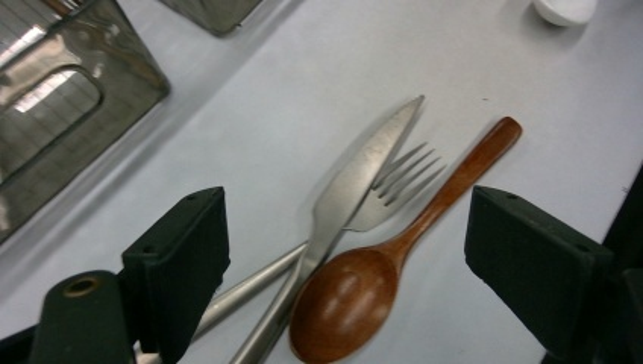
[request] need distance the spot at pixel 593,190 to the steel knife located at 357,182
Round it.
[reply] 14cm
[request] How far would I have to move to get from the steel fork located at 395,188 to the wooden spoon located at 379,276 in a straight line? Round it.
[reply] 5cm
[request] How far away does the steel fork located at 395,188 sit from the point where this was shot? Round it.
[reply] 19cm
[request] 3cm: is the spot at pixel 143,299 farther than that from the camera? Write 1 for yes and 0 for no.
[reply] 1
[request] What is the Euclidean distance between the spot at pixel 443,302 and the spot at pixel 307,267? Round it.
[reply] 8cm
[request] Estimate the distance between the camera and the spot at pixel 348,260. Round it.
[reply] 17cm
